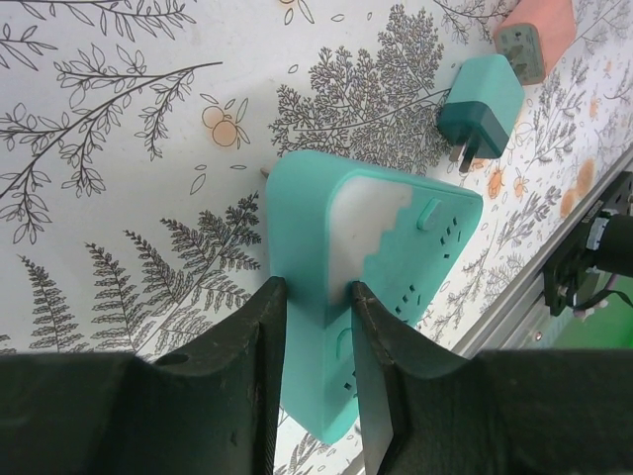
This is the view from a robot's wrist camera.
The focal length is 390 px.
Is the robot's tool lined up with the teal socket strip near <377, 247>, allowing 0.5 inches of error? Yes or no? No
Determine whether the gripper is lined up with the loose teal plug near <480, 104> to a tolerance of 2 inches. Yes or no? No
would 12 inches of forward travel leave the gripper short of the salmon plug near <533, 35>
Yes or no? No
Moving forward 2.4 inches along where it's aimed, does the hand stay short of the loose teal plug near <480, 104>? Yes or no? Yes
What is the lateral distance, with direction, from the gripper tips to the salmon plug near <533, 35>? In inches, please. right by 4.9
How far is the teal socket strip near <377, 247> from where the picture was taken? In inches, please. Digits only. 5.9
